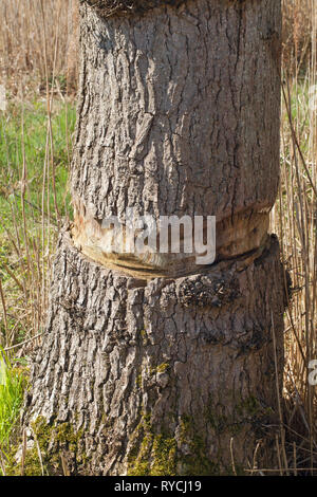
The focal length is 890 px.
How long is the knot on bark at [207, 292], measured along its longest visible side?
Answer:
13 centimeters
how far the tree base at [159, 369] from the knot on bark at [207, 292]
Answer:
20 centimeters
From where this photo was taken, how far away is the tree base at [159, 369]?
Answer:
193 centimeters
depth of the knot on bark at [207, 292]
Answer:
191 centimeters
Edge to edge, how wide is the tree base at [159, 369]?
Answer:
58 centimeters
